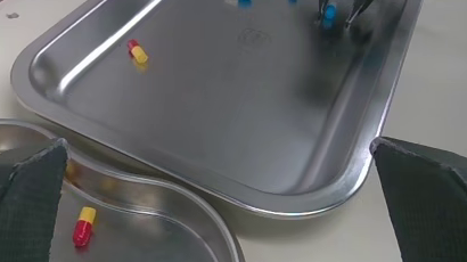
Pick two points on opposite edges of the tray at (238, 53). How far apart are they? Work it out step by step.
Real size ≈ 20.8 cm
Edges: (84, 4), (389, 102)
Apparent size = √((389 − 84)² + (102 − 4)²) = 320 px
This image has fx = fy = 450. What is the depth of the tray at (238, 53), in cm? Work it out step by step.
Depth = focal length × real size ÷ apparent size = 450 × 20.8 ÷ 320 = 29.2 cm
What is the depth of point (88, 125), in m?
0.235
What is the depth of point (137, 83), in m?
0.290
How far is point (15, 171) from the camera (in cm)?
7.4
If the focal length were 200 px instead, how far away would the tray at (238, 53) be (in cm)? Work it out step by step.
Depth = focal length × real size ÷ apparent size = 200 × 20.8 ÷ 320 = 13.0 cm
